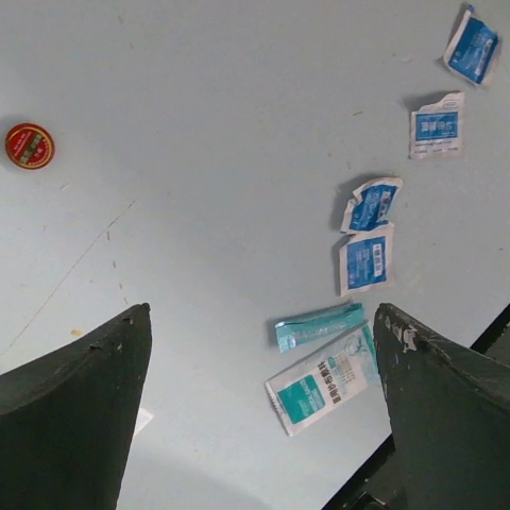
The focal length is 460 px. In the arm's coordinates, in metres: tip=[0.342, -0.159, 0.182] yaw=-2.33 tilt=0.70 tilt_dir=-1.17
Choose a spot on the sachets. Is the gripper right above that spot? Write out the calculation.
Sachets: at (368, 260)
Where the gripper would land: (183, 228)
Gap right in the picture ≈ 0.145 m
Gap up in the picture ≈ -0.035 m
Picture right, in the arm's axes = (cos(yaw), sin(yaw)) = (cos(-2.33), sin(-2.33)) = (-0.688, -0.725)
Picture up, in the arm's axes = (-sin(yaw), cos(yaw)) = (0.725, -0.688)
Move = gap right * picture right + gap up * picture up = 0.145 * (-0.688, -0.725) + (-0.035) * (0.725, -0.688) = (-0.125, -0.081) m
Target = tip + move = (0.342, -0.159) + (-0.125, -0.081) = (0.217, -0.240) m
Length of the move = sqrt((-0.125)^2 + (-0.081)^2) = 0.149 m
Lined up (within 0.02 m)? 0.149 >= 0.02, so no
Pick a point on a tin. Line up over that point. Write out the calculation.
Tin: at (29, 145)
Where the gripper would land: (183, 228)
Gap right in the picture ≈ -0.086 m
Gap up in the picture ≈ 0.056 m
Picture right, in the arm's axes = (cos(yaw), sin(yaw)) = (cos(-2.33), sin(-2.33)) = (-0.688, -0.725)
Picture up, in the arm's axes = (-sin(yaw), cos(yaw)) = (0.725, -0.688)
Move = gap right * picture right + gap up * picture up = -0.086 * (-0.688, -0.725) + 0.056 * (0.725, -0.688) = (0.100, 0.024) m
Target = tip + move = (0.342, -0.159) + (0.100, 0.024) = (0.442, -0.135) m
Length of the move = sqrt(0.100^2 + 0.024^2) = 0.103 m
Lined up to begin with (within 0.02 m)? 0.103 >= 0.02, so no
